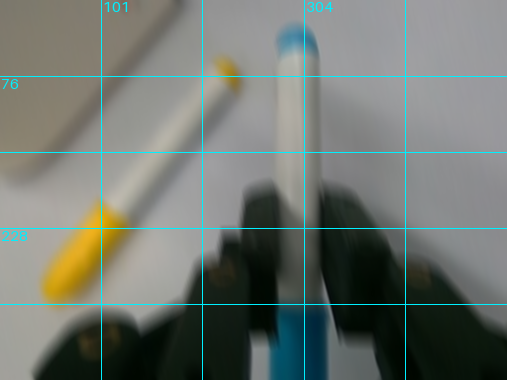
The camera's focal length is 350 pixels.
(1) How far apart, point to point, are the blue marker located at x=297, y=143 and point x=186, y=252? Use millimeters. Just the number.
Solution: 81
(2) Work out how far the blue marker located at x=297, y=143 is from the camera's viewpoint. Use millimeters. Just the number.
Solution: 104
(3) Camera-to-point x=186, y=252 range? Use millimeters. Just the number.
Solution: 157
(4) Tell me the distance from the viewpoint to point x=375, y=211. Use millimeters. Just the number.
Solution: 148
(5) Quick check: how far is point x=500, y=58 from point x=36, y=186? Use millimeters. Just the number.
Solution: 238
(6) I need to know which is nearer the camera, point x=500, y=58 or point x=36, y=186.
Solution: point x=500, y=58
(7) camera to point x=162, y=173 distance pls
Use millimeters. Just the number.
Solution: 163
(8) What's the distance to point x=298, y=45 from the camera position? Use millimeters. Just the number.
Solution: 117
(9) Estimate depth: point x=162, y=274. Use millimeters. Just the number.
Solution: 156
